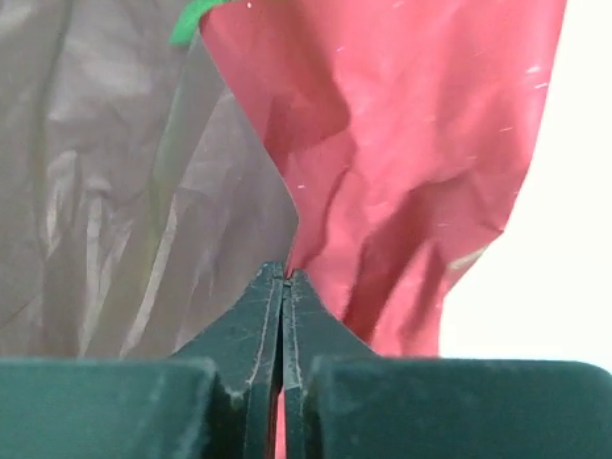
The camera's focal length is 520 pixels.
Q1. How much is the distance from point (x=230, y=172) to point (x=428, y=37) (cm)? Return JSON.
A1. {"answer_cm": 11.8}

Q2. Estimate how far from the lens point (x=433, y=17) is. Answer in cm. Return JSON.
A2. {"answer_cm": 25.1}

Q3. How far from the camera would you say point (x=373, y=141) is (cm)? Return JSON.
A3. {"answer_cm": 25.6}

